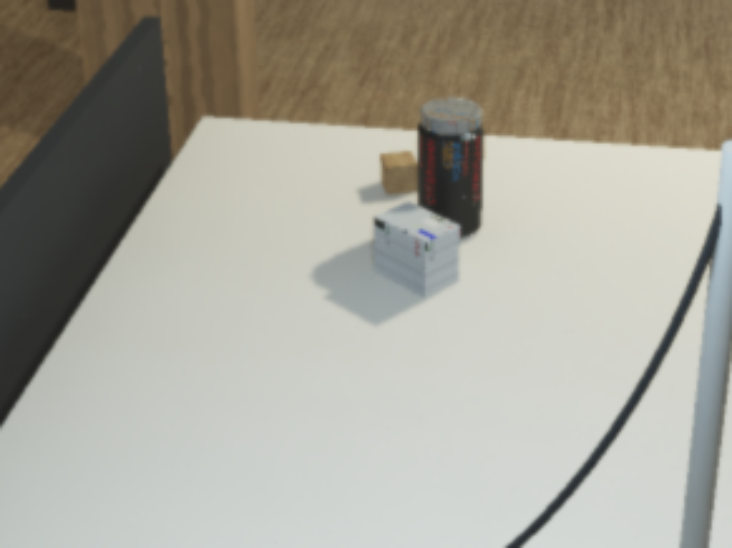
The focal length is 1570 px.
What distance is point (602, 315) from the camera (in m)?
1.482

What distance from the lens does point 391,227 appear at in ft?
4.965

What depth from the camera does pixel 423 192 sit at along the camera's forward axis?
159.4 centimetres

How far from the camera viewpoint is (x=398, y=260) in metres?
1.523

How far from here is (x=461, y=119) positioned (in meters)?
1.547
